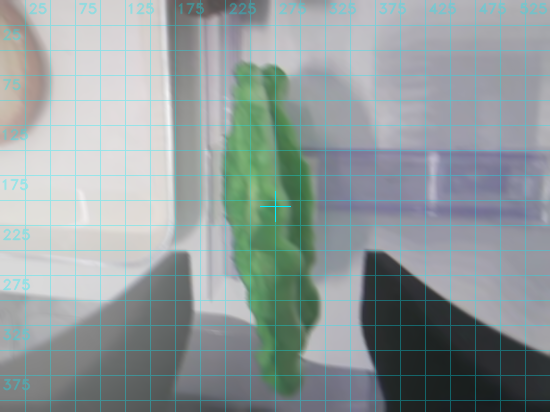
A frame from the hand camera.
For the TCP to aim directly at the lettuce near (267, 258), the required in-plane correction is 0.2 cm left and 1.2 cm up.
